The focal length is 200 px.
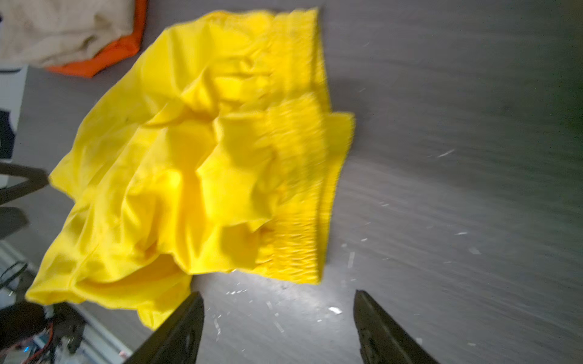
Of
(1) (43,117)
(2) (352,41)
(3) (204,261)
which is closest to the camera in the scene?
(3) (204,261)

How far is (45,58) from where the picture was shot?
332 mm

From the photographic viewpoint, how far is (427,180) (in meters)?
0.202

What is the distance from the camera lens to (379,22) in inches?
8.58

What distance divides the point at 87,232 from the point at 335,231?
0.249 metres

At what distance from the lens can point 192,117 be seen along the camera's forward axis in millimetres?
238

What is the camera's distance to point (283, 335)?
0.807ft

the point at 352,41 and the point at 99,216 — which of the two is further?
the point at 352,41

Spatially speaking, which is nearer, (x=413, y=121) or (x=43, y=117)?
(x=413, y=121)

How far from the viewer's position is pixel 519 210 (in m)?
0.179

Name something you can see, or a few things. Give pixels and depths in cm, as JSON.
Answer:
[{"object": "orange shorts", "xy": [104, 60], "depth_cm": 33.7}, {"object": "beige shorts", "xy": [47, 31], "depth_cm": 31.0}]

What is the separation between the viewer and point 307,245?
21.4cm

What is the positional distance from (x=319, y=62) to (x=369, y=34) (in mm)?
57

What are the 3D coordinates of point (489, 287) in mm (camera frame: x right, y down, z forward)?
(191, 88, 185)

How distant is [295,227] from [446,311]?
6.33 inches

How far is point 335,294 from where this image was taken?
22.8 centimetres

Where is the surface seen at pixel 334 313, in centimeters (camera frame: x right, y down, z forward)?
(6.2, 13.5, 22.8)

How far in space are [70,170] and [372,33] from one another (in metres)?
0.411
